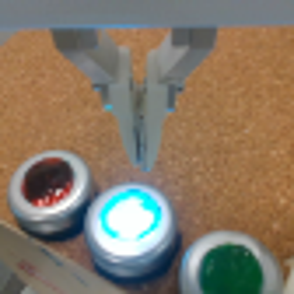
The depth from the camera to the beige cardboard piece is 41.0 cm.
